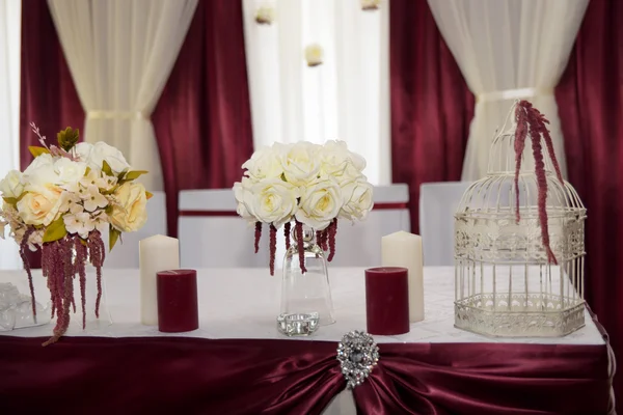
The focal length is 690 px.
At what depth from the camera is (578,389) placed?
103 centimetres

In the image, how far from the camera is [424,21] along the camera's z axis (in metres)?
2.96

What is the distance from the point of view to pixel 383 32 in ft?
9.82

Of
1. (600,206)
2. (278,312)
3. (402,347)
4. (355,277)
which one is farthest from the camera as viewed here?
(600,206)

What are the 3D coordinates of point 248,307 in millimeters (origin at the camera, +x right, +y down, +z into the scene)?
(-127, 203, 1405)

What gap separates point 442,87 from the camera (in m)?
2.96

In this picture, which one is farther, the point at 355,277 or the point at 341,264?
the point at 341,264

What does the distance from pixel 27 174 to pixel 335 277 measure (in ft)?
2.78

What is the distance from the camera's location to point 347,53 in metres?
3.03

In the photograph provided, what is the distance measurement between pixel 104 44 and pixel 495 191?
6.47ft

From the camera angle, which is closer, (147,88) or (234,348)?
(234,348)

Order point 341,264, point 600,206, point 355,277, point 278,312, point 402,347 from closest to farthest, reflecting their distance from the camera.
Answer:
point 402,347
point 278,312
point 355,277
point 341,264
point 600,206

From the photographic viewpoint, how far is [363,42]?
3027 mm

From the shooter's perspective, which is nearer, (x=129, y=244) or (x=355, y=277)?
(x=355, y=277)

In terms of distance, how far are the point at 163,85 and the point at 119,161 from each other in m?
2.09

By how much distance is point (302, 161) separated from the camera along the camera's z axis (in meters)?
1.12

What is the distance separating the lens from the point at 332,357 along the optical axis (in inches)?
42.5

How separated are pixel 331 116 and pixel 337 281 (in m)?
1.53

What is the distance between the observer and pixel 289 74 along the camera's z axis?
309 cm

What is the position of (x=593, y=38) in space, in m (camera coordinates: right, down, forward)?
(1.13, -0.68, 2.78)

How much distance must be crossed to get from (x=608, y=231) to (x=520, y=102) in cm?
196

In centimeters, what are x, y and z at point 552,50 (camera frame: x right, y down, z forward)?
(95, -62, 274)

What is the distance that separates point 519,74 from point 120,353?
217 cm
